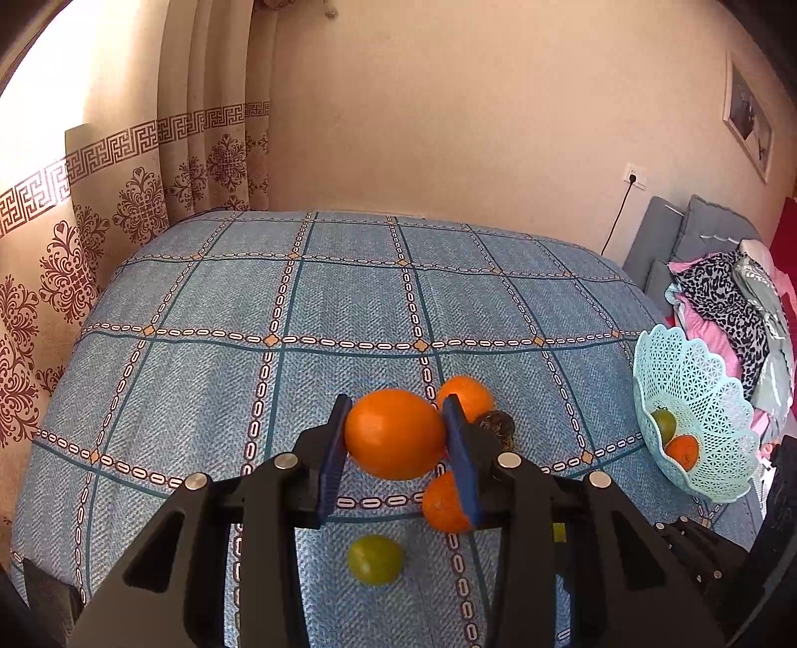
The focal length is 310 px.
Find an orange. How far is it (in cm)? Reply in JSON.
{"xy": [394, 432], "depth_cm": 9.5}
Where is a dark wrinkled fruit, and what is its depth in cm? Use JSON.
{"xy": [496, 421], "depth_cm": 17.8}
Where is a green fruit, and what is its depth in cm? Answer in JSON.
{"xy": [374, 557], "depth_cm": 12.1}
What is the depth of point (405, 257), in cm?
37.1
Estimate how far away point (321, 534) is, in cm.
14.1
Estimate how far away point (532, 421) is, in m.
0.222
